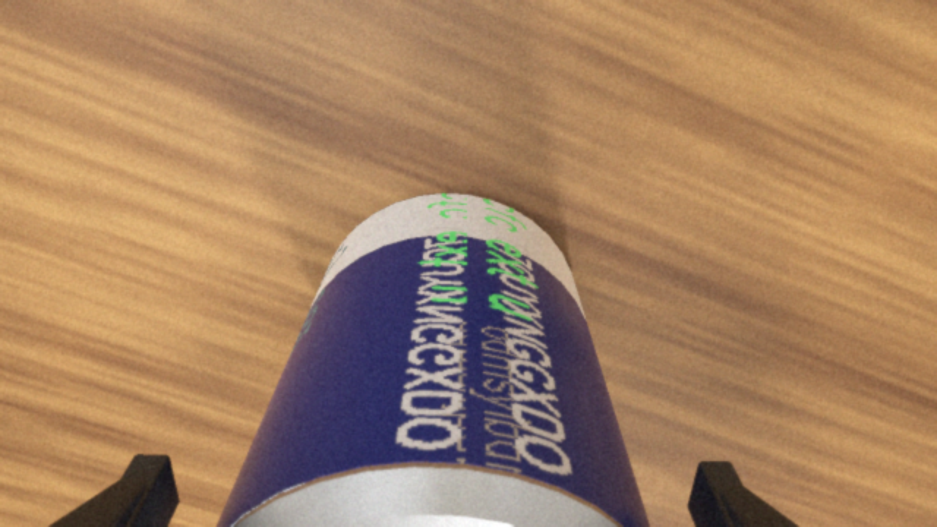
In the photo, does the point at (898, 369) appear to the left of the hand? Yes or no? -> no
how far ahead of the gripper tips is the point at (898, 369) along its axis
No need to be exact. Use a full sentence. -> The along-axis distance from the fingertips to the point at (898, 369) works out to 3 in.
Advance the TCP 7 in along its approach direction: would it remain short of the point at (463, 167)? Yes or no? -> no
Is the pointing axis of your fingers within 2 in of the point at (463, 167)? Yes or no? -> yes
